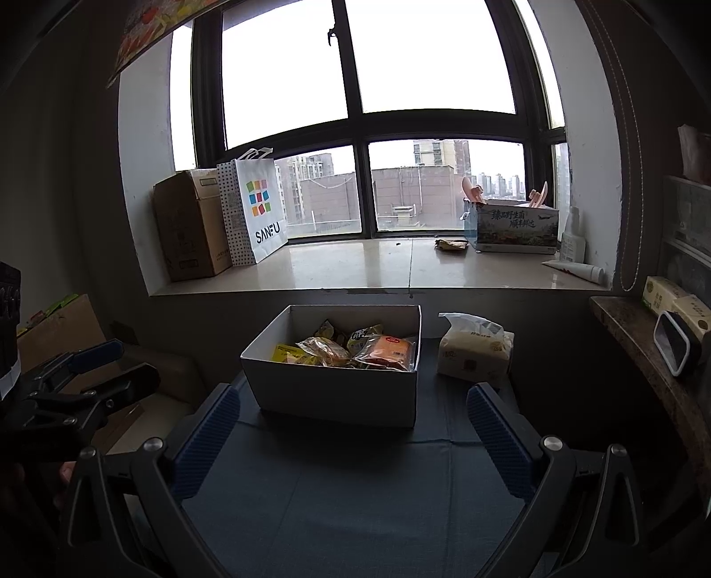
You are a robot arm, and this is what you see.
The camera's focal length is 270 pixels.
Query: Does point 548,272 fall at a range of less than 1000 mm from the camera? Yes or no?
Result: yes
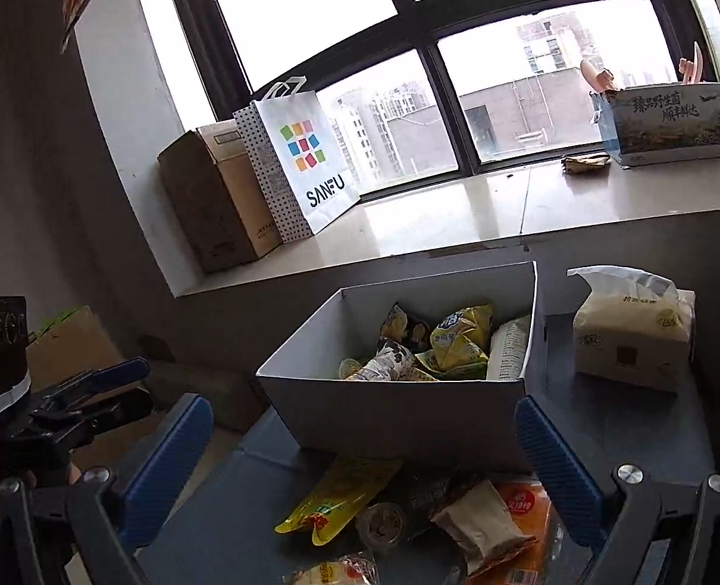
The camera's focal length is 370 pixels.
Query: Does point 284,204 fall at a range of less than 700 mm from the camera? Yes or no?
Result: no
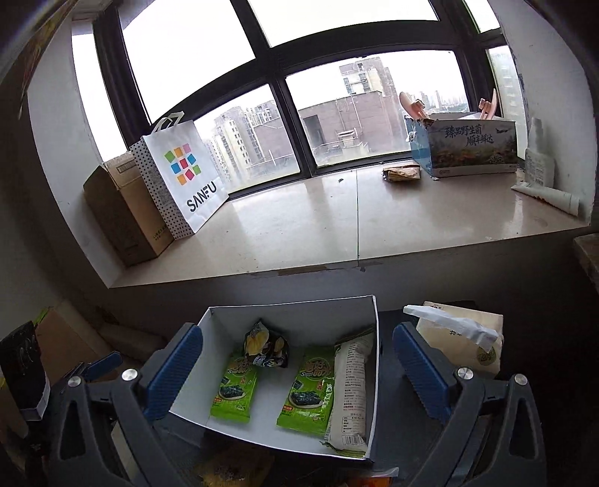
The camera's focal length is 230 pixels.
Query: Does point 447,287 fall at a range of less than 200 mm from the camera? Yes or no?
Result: no
